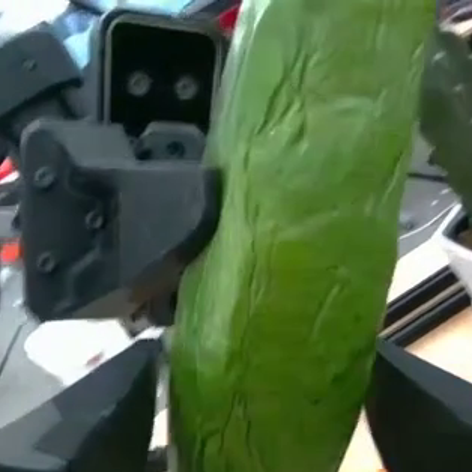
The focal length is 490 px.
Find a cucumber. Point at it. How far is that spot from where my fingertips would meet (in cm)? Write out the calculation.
Where the fingertips would meet: at (256, 356), depth ≈ 10.9 cm
Cucumber: at (283, 293), depth ≈ 8.4 cm
Ahead = object depth - fingertip depth = 8.4 - 10.9 = -2.5 cm
Right of the fingertips ≈ 0.2 cm
Down from the fingertips ≈ -1.5 cm
Distance = √(ahead² + right² + down²) = √((-2.5)² + 0.2² + (-1.5)²) = 2.9 cm
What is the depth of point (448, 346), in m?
0.574
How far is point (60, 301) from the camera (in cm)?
14.1
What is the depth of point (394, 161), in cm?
8.2
